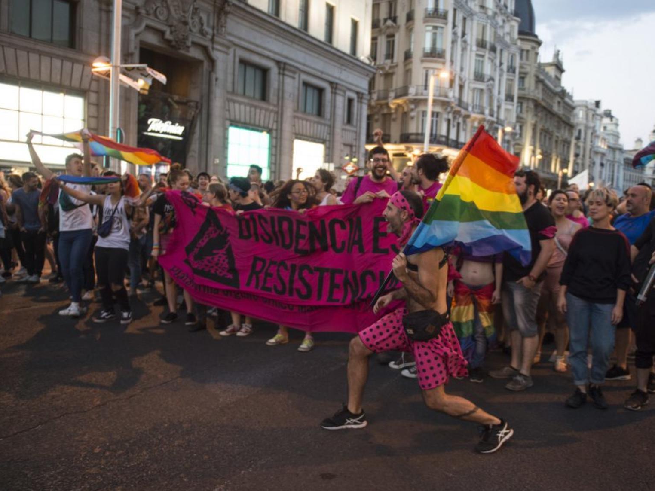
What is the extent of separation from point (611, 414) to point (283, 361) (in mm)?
3265

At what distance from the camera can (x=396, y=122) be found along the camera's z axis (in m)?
52.9

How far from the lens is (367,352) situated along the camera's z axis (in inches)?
163

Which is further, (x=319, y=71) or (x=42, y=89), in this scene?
(x=319, y=71)

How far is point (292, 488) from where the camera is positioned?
3.38 meters

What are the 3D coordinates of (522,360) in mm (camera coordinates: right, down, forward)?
(2001, 1175, 5527)

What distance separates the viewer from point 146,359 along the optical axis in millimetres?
5944

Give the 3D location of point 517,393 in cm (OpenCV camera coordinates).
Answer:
(187, 146, 532)

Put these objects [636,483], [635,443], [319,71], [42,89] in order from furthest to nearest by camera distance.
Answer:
[319,71], [42,89], [635,443], [636,483]

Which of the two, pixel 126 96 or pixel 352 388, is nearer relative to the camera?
pixel 352 388

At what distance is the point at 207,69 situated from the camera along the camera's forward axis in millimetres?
24293

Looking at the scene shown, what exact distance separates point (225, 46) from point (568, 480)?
79.5 ft

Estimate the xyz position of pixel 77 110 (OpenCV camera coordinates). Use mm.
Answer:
(-8566, -4648, 19401)

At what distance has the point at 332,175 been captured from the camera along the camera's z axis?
850 centimetres

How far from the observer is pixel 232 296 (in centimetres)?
724

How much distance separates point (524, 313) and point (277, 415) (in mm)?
2667

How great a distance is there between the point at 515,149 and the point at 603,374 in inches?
2817

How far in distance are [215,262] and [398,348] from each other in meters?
3.88

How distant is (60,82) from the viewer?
735 inches

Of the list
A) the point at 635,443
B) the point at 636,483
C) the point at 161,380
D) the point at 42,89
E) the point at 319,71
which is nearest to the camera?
the point at 636,483

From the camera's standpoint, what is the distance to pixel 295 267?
22.6ft

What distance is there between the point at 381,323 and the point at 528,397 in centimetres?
207

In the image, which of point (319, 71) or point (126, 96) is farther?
point (319, 71)
